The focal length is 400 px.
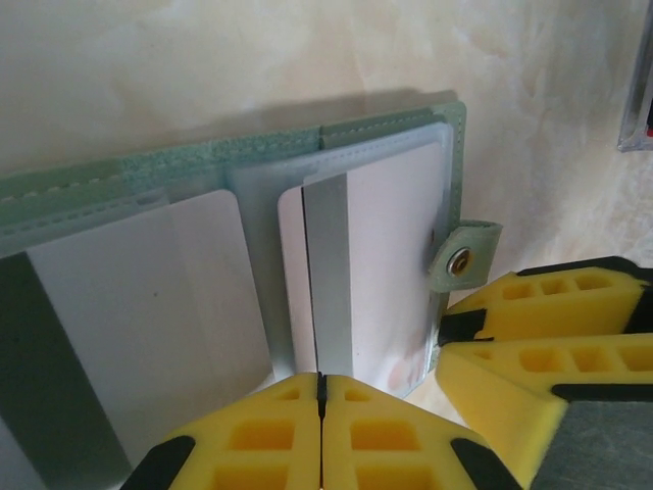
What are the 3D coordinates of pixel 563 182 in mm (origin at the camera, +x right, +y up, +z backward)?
(121, 33, -198)

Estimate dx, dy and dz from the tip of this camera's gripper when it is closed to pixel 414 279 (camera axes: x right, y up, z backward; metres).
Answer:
(0.028, 0.025, -0.029)

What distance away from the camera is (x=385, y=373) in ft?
0.431

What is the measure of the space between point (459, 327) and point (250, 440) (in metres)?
0.097

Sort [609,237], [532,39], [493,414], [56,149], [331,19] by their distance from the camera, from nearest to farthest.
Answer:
[56,149], [331,19], [493,414], [532,39], [609,237]

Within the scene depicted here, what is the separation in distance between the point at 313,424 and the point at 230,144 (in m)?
0.056

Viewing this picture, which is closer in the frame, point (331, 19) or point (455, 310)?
point (331, 19)

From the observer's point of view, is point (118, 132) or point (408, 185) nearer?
point (118, 132)

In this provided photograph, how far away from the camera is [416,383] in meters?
0.151

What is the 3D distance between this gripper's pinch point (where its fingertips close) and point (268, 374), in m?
0.015

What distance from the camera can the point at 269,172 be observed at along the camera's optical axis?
0.081 meters

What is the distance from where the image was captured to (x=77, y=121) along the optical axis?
0.065m

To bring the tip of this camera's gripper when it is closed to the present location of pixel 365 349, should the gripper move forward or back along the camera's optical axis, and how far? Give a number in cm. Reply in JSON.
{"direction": "forward", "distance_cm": 2.5}

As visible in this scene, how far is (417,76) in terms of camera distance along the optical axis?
0.111m

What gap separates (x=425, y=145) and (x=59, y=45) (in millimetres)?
81

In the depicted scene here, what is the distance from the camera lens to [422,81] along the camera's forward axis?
11.3cm

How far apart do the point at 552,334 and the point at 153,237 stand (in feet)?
0.426

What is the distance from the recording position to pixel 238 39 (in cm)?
7.7

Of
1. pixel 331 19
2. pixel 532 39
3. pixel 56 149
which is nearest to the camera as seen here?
pixel 56 149

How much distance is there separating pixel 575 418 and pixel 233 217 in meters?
0.092

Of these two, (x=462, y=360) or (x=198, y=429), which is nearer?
(x=198, y=429)

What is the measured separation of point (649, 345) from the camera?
0.101 meters

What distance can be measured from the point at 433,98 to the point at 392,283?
56 millimetres

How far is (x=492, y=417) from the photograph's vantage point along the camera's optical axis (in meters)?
0.111

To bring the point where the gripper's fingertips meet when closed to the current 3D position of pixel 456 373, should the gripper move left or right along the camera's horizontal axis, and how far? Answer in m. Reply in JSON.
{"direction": "right", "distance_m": 0.041}

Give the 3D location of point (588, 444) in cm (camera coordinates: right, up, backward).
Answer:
(6.5, -4.7, -9.6)

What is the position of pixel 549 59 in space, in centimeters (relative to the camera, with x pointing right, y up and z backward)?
(8.8, 7.3, -15.3)
